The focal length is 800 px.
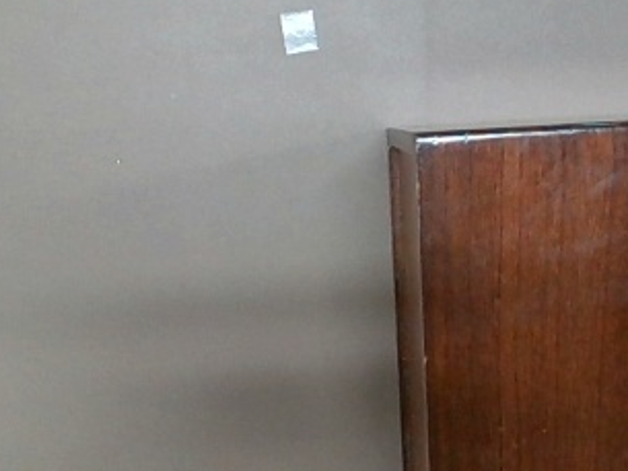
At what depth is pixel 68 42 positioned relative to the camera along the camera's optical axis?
0.580 meters

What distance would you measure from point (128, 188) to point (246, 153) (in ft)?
0.301

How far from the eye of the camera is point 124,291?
60.6 cm

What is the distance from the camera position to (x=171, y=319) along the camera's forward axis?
1.997 ft

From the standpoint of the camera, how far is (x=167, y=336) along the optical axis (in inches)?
24.03

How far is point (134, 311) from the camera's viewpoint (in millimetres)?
608

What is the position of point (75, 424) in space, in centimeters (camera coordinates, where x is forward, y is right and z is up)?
(62.0, -18.5, -14.7)

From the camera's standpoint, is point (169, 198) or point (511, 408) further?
point (169, 198)

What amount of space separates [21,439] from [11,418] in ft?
0.060

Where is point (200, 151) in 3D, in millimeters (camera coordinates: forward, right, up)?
(591, -84, 63)

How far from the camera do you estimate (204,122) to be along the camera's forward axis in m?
0.588

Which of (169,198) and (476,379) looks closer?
(476,379)

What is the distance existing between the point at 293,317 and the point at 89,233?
0.546 ft

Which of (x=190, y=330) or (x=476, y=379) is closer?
(x=476, y=379)

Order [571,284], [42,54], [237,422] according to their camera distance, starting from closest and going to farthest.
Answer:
1. [571,284]
2. [42,54]
3. [237,422]

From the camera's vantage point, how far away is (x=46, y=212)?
1.962 ft

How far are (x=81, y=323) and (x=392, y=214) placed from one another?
0.820ft

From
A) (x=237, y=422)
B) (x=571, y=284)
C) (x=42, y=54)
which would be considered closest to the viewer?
(x=571, y=284)

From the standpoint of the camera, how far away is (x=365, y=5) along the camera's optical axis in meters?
0.575

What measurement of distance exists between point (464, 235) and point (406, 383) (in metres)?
0.182

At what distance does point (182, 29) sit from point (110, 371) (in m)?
0.264

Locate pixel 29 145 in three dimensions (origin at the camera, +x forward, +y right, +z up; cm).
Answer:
(59.1, -21.2, 6.8)

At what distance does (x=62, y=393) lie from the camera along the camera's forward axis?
0.617 metres
